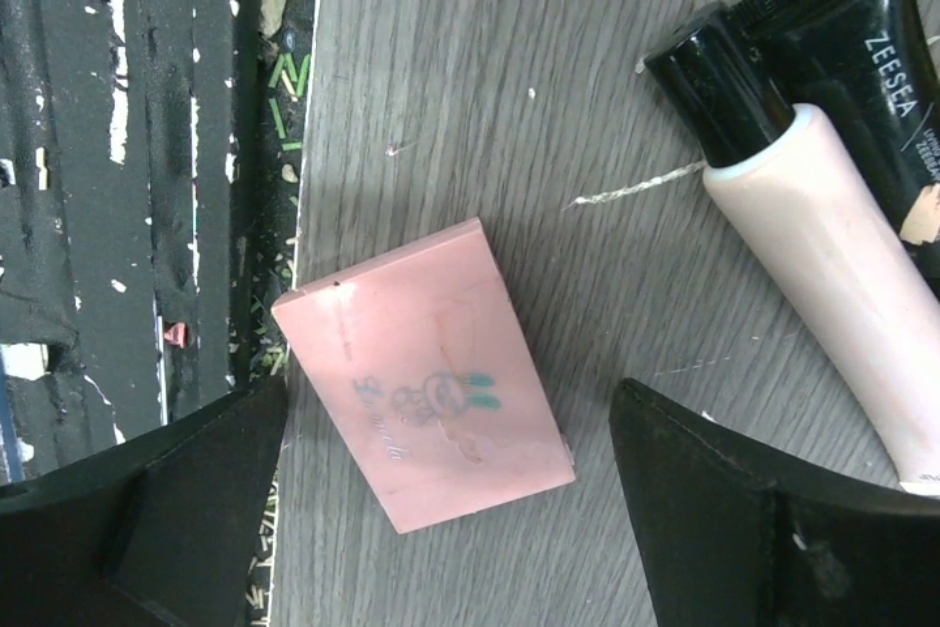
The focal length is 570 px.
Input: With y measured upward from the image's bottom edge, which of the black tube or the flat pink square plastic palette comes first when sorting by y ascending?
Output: The flat pink square plastic palette
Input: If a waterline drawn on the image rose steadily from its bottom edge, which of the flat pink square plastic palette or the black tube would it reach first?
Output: The flat pink square plastic palette
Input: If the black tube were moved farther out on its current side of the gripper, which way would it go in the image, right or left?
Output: Right
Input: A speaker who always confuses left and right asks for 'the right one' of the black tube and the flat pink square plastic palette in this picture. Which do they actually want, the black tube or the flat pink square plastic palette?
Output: The flat pink square plastic palette
